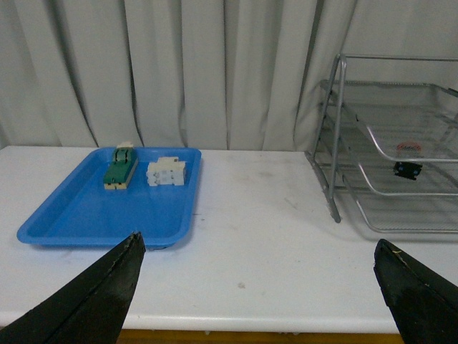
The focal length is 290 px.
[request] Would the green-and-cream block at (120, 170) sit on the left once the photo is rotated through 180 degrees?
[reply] no
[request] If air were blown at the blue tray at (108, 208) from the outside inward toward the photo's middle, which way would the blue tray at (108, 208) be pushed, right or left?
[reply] right
